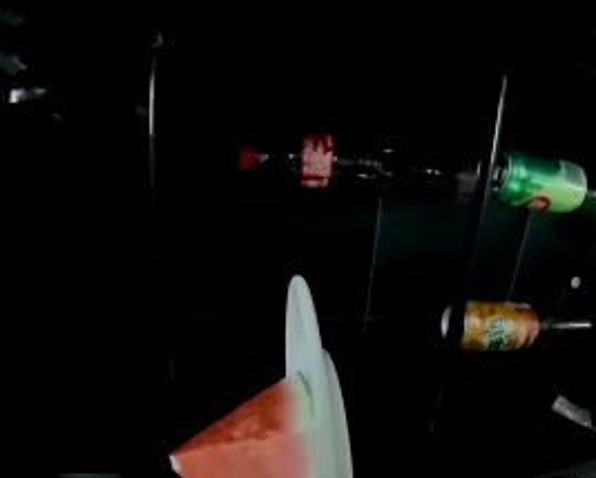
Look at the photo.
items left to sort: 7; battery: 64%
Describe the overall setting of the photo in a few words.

A very dark space with black surfaces

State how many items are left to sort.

7 items

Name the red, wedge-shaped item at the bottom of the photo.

It is a slice of watermelon.

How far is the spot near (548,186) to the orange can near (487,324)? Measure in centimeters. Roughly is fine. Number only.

17

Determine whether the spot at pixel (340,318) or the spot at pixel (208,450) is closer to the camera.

spot at pixel (208,450)

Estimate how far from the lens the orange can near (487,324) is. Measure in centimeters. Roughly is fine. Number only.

34

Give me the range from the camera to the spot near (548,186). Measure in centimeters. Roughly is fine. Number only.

30

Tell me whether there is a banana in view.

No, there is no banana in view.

